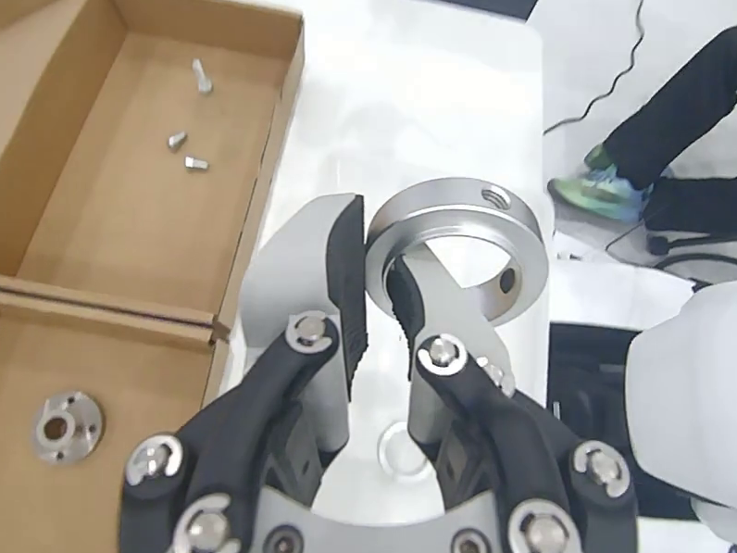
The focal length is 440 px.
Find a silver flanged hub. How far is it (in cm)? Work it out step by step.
Location: (66, 426)
Edges: (68, 393), (68, 463)
Apparent size = 463 - 393 = 70 px
True size ~ 5.5 cm
Depth = focal length * true size / apparent size = 440 * 5.5 / 70 = 34.6 cm
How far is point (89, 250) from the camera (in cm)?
40.5
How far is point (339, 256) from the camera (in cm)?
10.8
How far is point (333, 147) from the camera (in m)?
0.47
